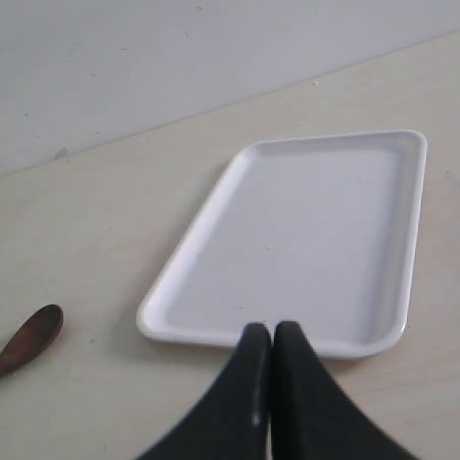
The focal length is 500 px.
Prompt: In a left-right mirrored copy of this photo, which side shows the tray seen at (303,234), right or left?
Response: Left.

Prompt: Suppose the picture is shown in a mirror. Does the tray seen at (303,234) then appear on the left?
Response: Yes.

